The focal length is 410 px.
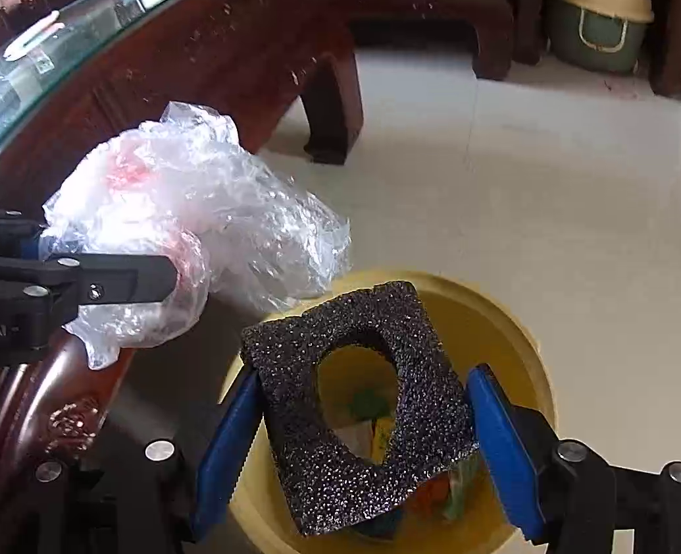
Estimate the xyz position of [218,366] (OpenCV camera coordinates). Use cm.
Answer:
(-21.1, 15.3, 66.1)

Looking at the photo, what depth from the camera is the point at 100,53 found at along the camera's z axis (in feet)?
0.88

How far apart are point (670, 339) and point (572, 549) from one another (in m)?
0.72

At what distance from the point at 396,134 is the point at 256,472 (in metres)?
0.80

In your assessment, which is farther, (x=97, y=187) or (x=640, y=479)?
(x=97, y=187)

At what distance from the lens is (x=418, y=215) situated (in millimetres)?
764

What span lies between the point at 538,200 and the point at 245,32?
2.034 feet

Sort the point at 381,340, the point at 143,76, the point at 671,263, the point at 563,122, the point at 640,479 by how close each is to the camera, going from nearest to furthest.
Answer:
the point at 640,479 → the point at 381,340 → the point at 143,76 → the point at 671,263 → the point at 563,122

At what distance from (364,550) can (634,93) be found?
1332mm

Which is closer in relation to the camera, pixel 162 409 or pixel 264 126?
pixel 264 126

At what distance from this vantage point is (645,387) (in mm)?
497

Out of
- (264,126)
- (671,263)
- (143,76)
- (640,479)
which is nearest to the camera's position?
(640,479)

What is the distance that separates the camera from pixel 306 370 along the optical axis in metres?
0.12

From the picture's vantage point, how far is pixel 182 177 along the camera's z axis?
0.15 metres

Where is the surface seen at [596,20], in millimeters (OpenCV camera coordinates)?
(716, -729, 799)

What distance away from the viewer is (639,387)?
0.50 m

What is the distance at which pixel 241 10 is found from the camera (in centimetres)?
44.6

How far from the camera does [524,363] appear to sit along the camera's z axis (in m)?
0.32

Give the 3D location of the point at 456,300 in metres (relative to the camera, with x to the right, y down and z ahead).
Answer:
(0.105, 0.022, 0.355)

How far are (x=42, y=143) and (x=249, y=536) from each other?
35.4cm

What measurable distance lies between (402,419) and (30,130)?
32.6cm

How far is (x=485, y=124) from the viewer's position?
88.6cm

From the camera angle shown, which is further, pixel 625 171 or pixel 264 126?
pixel 625 171
